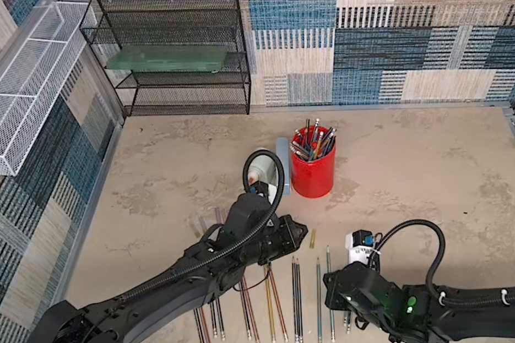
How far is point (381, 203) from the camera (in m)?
1.030
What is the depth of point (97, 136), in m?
1.153
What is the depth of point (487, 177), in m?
1.074
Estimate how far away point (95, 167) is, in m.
1.144
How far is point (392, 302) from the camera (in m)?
0.650
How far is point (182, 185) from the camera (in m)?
1.070
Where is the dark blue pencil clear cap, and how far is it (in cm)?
(292, 259), 94.2 cm
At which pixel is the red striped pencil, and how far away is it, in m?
(207, 338), 0.831 m
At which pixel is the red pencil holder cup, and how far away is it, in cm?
(313, 147), 96.4 cm
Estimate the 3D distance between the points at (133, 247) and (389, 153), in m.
0.675
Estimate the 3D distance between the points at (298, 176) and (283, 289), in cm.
25.5
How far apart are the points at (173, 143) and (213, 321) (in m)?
0.512
